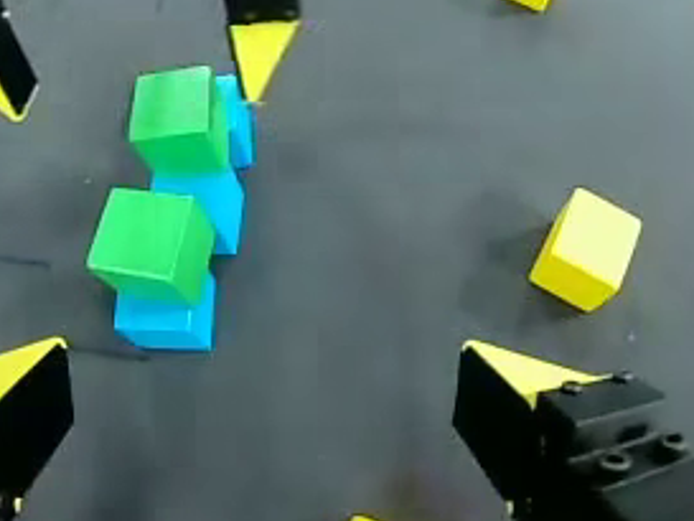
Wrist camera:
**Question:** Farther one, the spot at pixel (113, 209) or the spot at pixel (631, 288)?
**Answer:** the spot at pixel (631, 288)

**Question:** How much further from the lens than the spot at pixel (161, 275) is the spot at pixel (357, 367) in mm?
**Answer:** about 48 millimeters

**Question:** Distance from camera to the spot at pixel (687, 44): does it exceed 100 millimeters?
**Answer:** yes

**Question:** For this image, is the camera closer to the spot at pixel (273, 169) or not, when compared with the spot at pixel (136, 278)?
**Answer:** no

